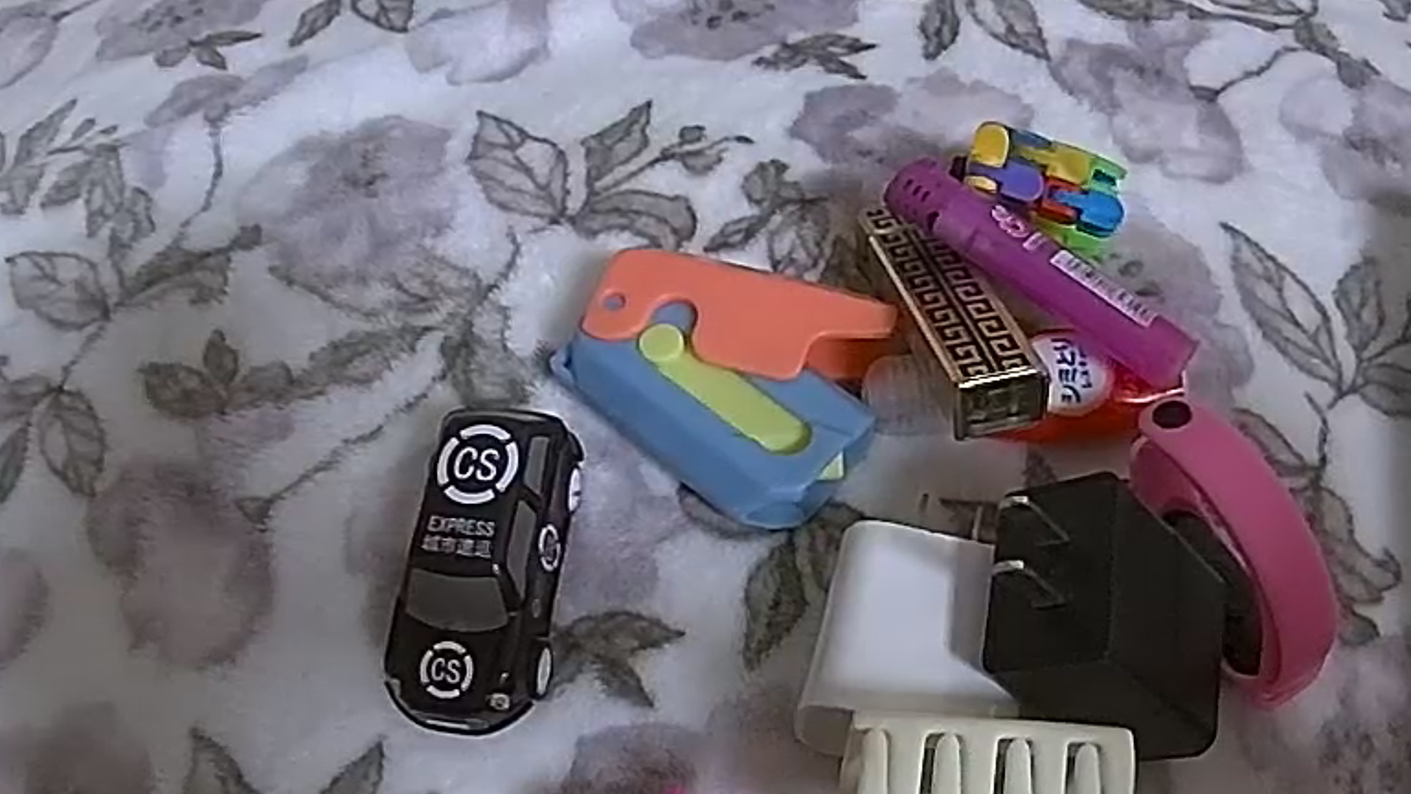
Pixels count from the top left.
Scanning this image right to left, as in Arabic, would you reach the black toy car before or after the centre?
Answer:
After.
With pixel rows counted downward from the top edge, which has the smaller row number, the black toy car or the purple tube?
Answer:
The purple tube.
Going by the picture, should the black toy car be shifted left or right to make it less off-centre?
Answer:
Right.
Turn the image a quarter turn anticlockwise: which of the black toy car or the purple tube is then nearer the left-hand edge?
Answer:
The purple tube.
